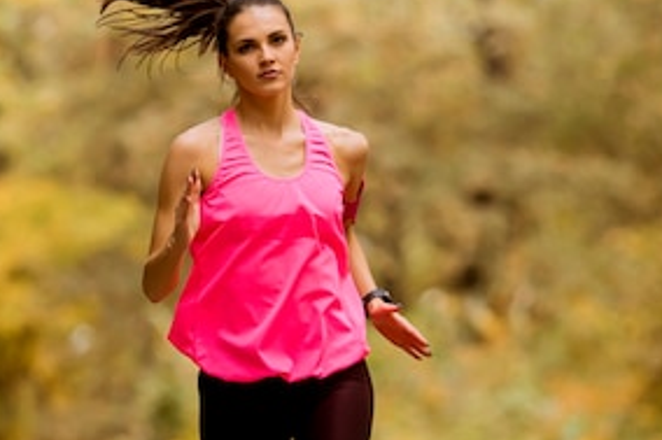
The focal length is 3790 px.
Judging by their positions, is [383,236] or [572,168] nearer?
[572,168]

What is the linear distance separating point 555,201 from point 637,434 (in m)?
2.68

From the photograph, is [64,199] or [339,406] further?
[64,199]

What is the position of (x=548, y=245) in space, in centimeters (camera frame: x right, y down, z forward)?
(203, 24, 3540)

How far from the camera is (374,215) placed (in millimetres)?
40023

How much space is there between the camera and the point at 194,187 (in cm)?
984

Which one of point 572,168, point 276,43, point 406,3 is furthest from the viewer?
point 406,3

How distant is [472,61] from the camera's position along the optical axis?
1552 inches

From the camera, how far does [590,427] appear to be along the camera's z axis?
3517 centimetres

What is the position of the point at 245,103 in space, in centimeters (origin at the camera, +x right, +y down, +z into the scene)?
(-23, -32, 1026)

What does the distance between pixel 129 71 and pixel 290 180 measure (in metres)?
31.5

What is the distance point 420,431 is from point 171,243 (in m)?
18.8

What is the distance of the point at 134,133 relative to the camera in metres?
39.0

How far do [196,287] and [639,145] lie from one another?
20.8 meters

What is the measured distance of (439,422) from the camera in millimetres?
29474

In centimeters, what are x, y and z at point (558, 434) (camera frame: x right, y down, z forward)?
(183, 173, 3058)

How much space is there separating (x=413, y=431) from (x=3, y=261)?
11.1 metres

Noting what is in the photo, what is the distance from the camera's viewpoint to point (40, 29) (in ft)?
145

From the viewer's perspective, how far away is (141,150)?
3942 cm

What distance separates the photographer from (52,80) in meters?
43.3

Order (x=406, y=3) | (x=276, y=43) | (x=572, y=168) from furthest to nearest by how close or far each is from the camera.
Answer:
(x=406, y=3), (x=572, y=168), (x=276, y=43)

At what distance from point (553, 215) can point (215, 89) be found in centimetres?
446

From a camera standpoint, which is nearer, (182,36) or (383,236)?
(182,36)
